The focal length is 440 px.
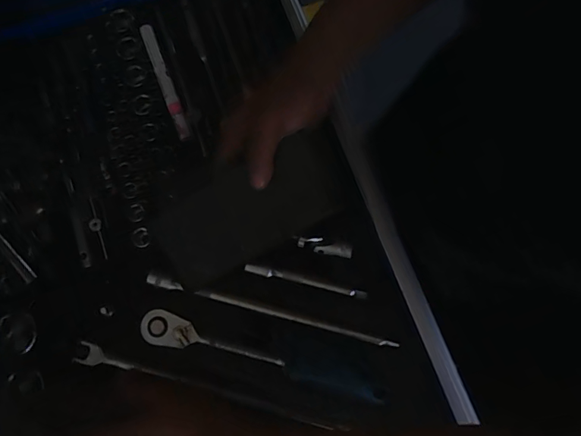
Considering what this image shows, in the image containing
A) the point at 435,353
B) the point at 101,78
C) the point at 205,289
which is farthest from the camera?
the point at 101,78

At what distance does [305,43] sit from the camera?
0.401 metres

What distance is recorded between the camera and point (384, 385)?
15.83 inches

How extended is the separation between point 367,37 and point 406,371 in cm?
31.0

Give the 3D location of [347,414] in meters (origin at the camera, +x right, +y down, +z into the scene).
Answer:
(0.050, 0.174, 0.393)

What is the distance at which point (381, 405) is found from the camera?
395 mm

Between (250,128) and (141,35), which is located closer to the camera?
(250,128)

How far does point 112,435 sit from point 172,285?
0.136 metres

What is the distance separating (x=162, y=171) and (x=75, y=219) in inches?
4.07

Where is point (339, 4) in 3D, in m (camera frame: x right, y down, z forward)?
(0.044, -0.195, 0.400)

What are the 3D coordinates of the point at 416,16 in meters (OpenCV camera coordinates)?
(0.122, -0.195, 0.428)

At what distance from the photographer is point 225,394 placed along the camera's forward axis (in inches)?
15.88

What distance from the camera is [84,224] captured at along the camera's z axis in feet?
1.464

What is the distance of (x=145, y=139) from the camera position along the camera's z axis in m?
0.457

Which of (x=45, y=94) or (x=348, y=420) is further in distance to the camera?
(x=45, y=94)

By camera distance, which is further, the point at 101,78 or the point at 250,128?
the point at 101,78

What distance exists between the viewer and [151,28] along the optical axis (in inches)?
19.07

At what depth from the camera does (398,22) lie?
0.421 meters

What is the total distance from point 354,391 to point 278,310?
0.331ft

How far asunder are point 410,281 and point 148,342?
25.4 centimetres

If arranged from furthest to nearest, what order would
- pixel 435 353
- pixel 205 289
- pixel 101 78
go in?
pixel 101 78, pixel 205 289, pixel 435 353

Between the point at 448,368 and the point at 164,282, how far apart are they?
0.880ft

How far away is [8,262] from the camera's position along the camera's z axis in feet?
1.399
